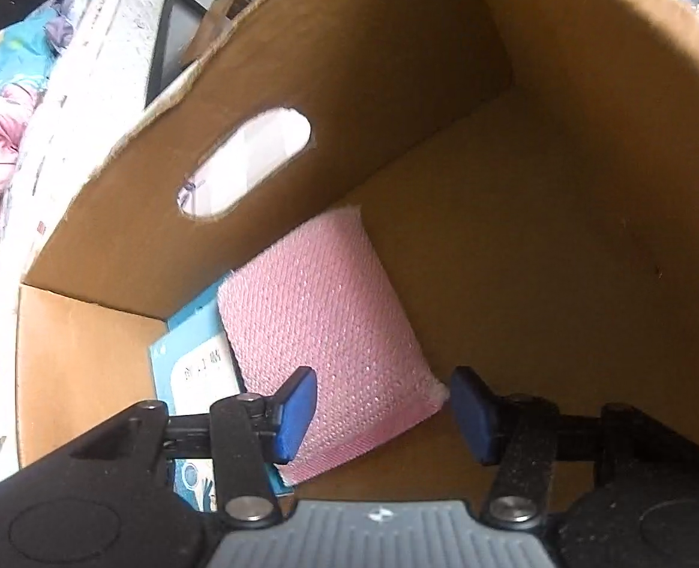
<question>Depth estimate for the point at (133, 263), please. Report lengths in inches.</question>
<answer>That's 7.9 in.</answer>
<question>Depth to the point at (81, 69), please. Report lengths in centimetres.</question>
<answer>Somewhere near 77.7 cm.</answer>
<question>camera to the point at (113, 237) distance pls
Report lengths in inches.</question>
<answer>About 7.3 in from the camera.</answer>
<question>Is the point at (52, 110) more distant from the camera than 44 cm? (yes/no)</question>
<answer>yes</answer>
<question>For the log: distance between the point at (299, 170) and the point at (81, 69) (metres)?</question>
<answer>Close to 0.925 m.</answer>
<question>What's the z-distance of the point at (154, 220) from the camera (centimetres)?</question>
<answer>18.5 cm.</answer>
